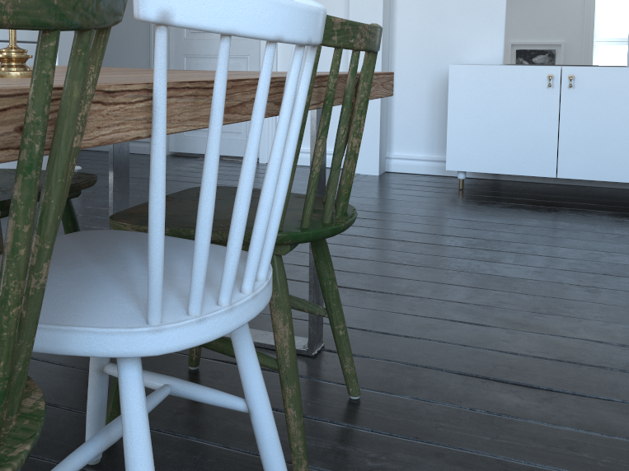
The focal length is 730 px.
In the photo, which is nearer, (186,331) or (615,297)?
(186,331)

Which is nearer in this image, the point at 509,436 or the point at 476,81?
the point at 509,436

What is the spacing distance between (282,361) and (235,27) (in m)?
0.74

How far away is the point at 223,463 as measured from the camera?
4.65 feet

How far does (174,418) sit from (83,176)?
2.12 ft

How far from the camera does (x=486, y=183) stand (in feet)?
15.0

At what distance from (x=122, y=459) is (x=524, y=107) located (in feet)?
10.5

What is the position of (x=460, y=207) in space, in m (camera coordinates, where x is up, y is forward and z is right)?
(0.15, 3.81, 0.75)

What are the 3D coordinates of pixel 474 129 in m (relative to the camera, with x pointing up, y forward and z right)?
(0.60, 4.13, 0.91)

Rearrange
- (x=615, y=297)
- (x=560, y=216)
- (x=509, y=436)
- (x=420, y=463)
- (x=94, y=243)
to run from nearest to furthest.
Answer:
(x=94, y=243), (x=420, y=463), (x=509, y=436), (x=615, y=297), (x=560, y=216)

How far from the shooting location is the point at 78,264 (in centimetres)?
107

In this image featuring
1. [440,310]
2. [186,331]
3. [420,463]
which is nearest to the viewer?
[186,331]

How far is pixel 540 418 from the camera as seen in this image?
1.64 meters

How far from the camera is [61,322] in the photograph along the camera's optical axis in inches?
33.2

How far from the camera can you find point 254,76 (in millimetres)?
1139

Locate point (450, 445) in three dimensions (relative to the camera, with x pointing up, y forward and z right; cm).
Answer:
(-40, 151, 26)

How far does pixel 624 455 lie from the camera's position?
1.50 meters

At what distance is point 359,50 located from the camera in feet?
4.14

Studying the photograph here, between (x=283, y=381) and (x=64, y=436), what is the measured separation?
0.48 meters

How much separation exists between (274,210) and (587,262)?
7.02ft

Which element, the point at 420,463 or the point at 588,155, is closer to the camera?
the point at 420,463

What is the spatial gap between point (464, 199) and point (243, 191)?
3.28m

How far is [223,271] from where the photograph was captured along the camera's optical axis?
90 cm
